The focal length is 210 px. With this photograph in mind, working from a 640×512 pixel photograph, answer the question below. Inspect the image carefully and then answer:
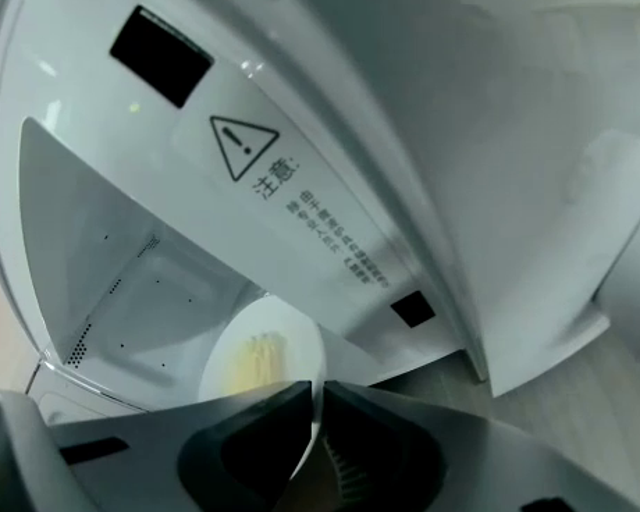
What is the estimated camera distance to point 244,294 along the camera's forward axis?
31.5 cm

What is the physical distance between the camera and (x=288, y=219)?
77mm

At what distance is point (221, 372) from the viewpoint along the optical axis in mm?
156

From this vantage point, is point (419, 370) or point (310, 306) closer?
point (310, 306)

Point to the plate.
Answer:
(301, 345)

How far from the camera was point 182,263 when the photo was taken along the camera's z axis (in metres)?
0.358

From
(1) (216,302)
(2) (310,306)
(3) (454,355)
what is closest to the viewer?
(2) (310,306)

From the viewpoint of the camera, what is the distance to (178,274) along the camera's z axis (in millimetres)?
351

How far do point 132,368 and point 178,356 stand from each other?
0.251 ft

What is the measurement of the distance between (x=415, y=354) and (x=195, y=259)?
389mm

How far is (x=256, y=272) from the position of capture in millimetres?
87

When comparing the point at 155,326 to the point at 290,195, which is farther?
the point at 155,326

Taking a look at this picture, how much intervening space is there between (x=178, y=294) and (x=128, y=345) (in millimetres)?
132

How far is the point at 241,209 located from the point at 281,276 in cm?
3.2

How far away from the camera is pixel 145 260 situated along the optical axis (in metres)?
0.304

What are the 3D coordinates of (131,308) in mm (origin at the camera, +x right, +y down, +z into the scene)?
(-288, 71, 249)

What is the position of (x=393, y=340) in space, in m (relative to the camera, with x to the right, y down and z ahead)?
(0.042, 0.048, 0.111)

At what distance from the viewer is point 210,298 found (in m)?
0.376
